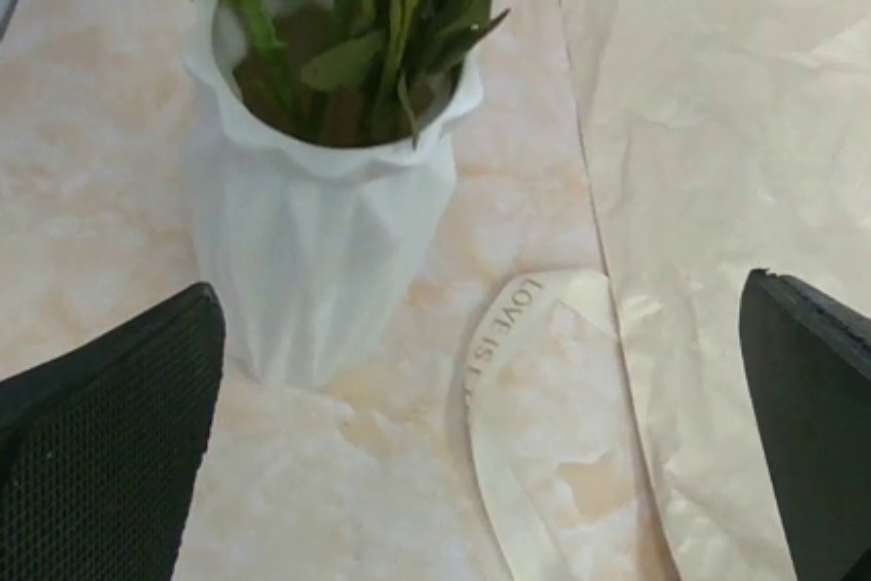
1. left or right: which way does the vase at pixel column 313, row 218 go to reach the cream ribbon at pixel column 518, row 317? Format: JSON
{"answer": "right"}
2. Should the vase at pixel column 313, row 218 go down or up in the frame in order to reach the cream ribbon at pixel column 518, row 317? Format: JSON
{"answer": "down"}
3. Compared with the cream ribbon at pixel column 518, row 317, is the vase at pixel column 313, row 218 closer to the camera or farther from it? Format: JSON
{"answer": "closer"}
